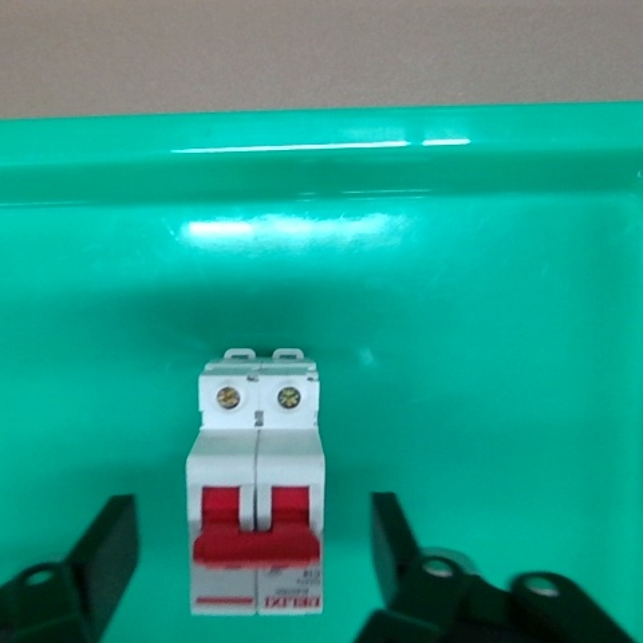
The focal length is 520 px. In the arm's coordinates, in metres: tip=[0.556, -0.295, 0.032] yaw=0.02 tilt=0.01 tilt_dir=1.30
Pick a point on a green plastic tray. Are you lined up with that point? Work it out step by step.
Green plastic tray: pixel (524, 295)
Going straight down, the gripper lands at: (253, 512)
Error right in the picture ≈ 0.099 m
Error up in the picture ≈ 0.065 m
Picture right, in the arm's axes = (cos(yaw), sin(yaw)) = (cos(0.02), sin(0.02)) = (1.000, 0.020)
Picture up, in the arm's axes = (-sin(yaw), cos(yaw)) = (-0.020, 1.000)
Move = error right · picture right + error up · picture up = 0.099 · (1.000, 0.020) + 0.065 · (-0.020, 1.000) = (0.098, 0.067) m
Goal = tip + move = (0.556, -0.295) + (0.098, 0.067) = (0.654, -0.228) m
Distance to move = √(0.098² + 0.067²) = 0.119 m
Lined up (within 0.02 m)? 0.119 ≥ 0.02, so no
